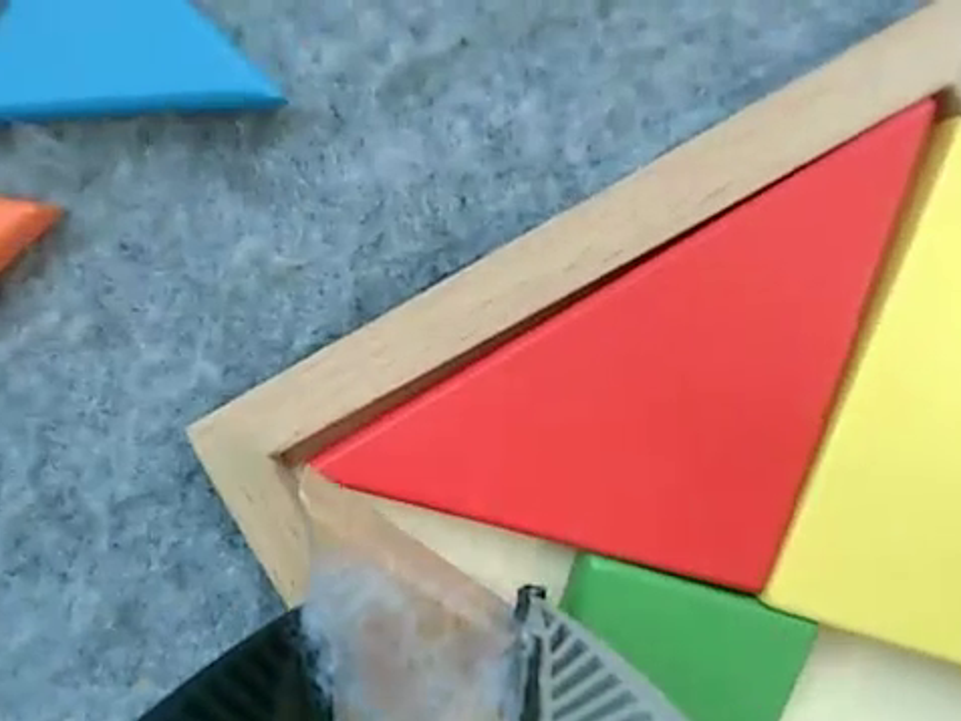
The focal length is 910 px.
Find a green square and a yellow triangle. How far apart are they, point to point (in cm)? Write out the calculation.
Green square: pixel (700, 653), depth ≈ 13.1 cm
Yellow triangle: pixel (941, 446), depth ≈ 12.3 cm
Difference in the image plane ≈ 4.2 cm
Depth difference = 13.1 − 12.3 = 0.8 cm
Straight-line distance = √(difference in the image plane² + depth difference²) = √(4.2² + 0.8²) = 4.3 cm
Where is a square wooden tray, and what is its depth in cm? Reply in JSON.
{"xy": [428, 333], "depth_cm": 12.5}
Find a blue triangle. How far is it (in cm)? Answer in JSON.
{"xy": [107, 57], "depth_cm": 11.8}
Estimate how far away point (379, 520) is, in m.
0.13
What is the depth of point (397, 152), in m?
0.13
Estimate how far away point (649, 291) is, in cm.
12.1
